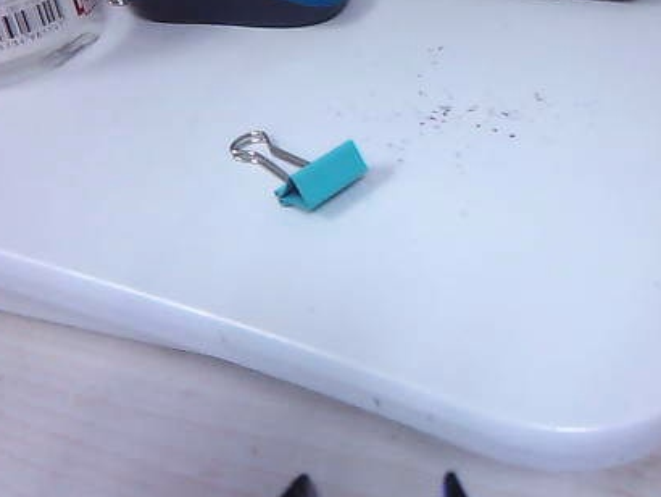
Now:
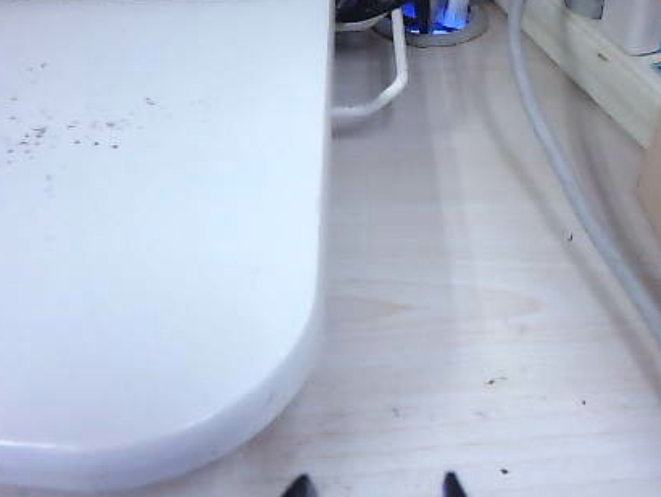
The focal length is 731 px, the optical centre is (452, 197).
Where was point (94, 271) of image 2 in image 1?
[505, 252]
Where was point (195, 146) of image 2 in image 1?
[584, 148]
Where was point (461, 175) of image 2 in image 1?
out of view
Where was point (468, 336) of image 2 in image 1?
out of view
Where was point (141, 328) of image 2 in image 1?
[553, 317]
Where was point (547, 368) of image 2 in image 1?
out of view
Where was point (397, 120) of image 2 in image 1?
out of view
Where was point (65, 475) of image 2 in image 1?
[490, 441]
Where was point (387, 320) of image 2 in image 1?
out of view
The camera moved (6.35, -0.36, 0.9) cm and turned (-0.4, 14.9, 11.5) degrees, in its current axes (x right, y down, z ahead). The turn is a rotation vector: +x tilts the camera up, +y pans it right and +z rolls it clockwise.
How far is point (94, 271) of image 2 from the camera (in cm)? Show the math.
Same point in image 1: (505, 252)
Lens distortion: small
Corrected for the turn = (505, 252) rotated by (0.4, -14.9, -11.5) degrees = (324, 255)
Disparity in x = 324 - 94 = 230 px
Pixels from centre = 324 - 452 = -128 px
Depth = (focal length × move right - pixels from centre × move ahead) / disparity = (731 × 6.35 - (-128) × 0.9) / 230 = (4641.85 - (-115.2)) / 230 = 4757.05 / 230 = 20.7 cm
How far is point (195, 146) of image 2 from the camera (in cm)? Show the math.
Same point in image 1: (584, 148)
Lens distortion: small
Corrected for the turn = (584, 148) rotated by (0.4, -14.9, -11.5) degrees = (381, 137)
Disparity in x = 381 - 195 = 186 px
Pixels from centre = 381 - 452 = -71 px
Depth = (focal length × move right - pixels from centre × move ahead) / disparity = (731 × 6.35 - (-71) × 0.9) / 186 = (4641.85 - (-63.9)) / 186 = 4705.75 / 186 = 25.3 cm
